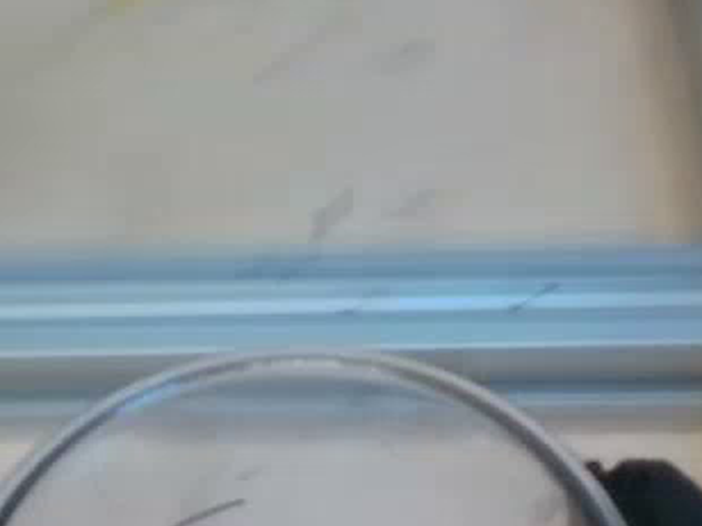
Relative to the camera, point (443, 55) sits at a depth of 0.364 m.
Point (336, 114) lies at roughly 0.347 m from the camera.
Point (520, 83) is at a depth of 0.355 m.
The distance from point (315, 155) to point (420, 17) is 0.063 m.
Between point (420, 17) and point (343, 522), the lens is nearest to point (343, 522).
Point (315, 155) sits 0.335 m from the camera.
